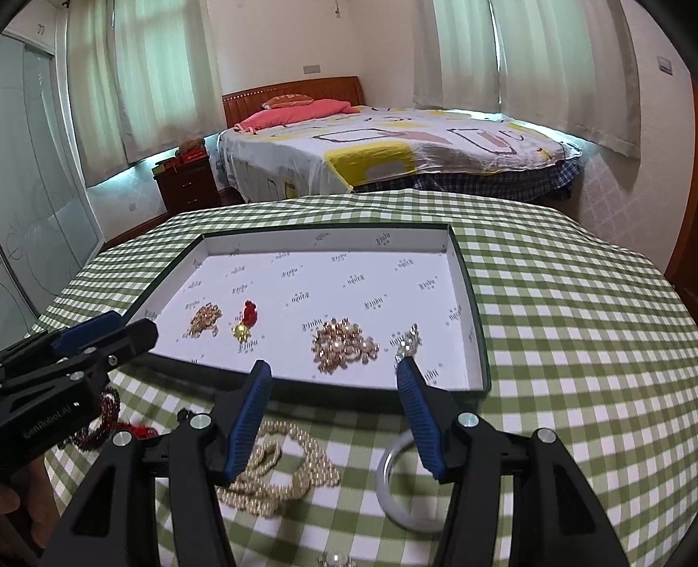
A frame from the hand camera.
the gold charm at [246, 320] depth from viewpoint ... 10 inches.
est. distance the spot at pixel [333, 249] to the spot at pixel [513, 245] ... 9 inches.
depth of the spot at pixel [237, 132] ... 72 inches.
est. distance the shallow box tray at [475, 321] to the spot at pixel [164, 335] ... 12 inches.
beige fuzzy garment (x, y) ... Beige fuzzy garment not found.
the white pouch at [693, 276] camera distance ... Not in this picture.
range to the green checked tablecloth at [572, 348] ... 7 inches.
